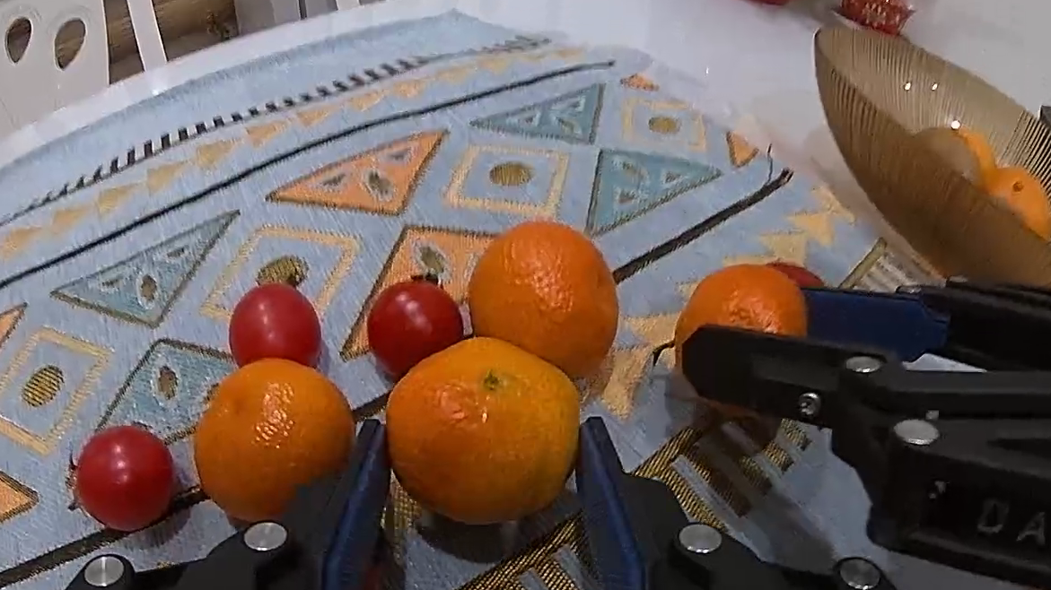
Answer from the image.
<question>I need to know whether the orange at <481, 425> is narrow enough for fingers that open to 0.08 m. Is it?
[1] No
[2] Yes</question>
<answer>2</answer>
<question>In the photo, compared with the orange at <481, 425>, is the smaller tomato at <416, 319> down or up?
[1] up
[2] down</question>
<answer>1</answer>
